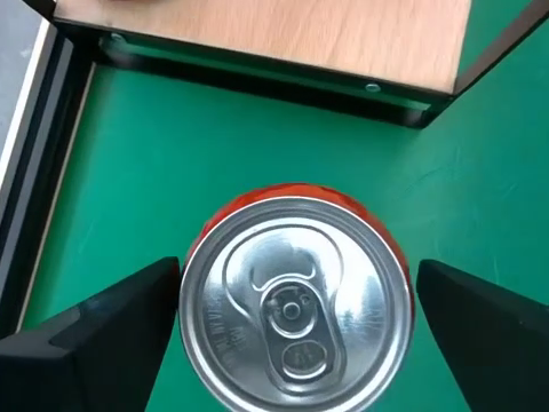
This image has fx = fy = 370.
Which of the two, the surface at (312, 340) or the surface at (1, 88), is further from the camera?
surface at (1, 88)
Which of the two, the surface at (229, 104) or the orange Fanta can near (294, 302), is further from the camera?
surface at (229, 104)
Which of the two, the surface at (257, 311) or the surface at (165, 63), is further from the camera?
surface at (165, 63)
